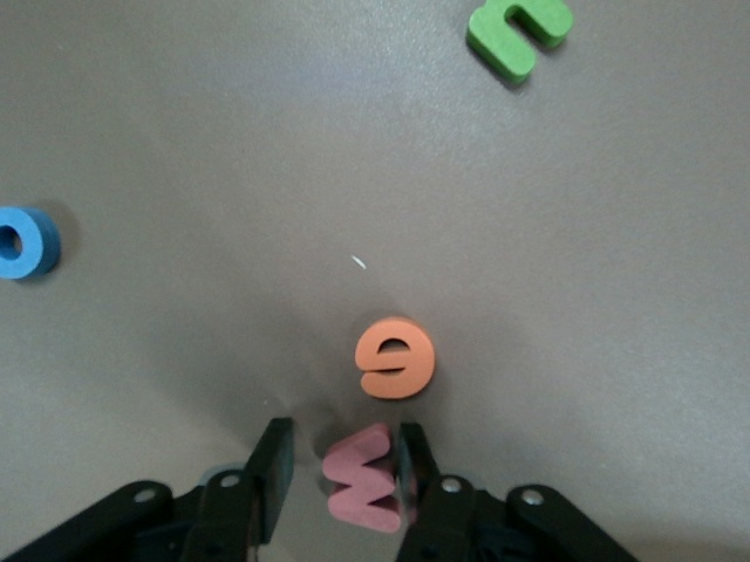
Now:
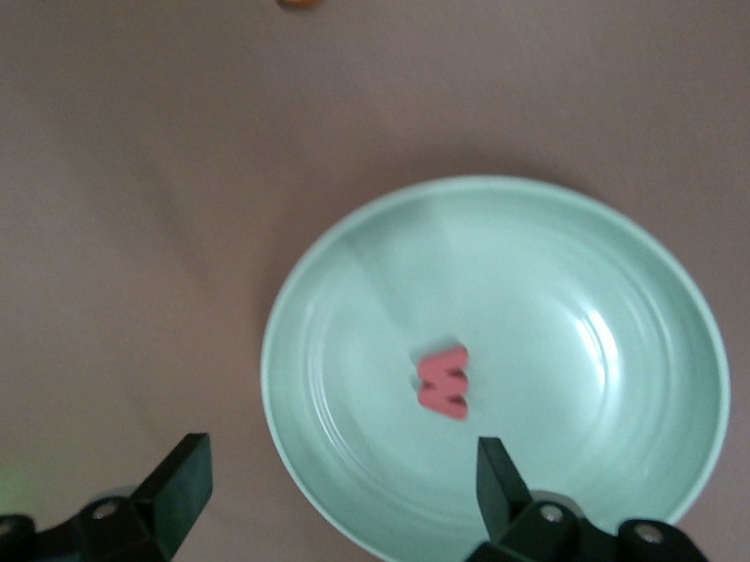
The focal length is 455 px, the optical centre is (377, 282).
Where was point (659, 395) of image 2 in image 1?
out of view
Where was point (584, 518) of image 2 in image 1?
on the gripper
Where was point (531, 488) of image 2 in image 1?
on the gripper
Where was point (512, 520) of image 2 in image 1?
on the gripper
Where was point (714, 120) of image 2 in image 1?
out of view
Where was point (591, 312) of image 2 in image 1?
out of view
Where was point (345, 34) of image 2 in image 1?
[469, 426]
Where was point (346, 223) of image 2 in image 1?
out of view
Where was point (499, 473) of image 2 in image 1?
on the gripper
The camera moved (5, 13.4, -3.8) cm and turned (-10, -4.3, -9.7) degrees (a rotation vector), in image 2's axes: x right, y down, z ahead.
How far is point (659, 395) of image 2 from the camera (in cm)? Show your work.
Same point in image 1: out of view, so can't triangulate
Depth by eye ≈ 19.7 cm
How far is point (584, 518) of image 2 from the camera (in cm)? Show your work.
Same point in image 1: it moves with the camera, so can't triangulate
Depth by eye ≈ 10.5 cm
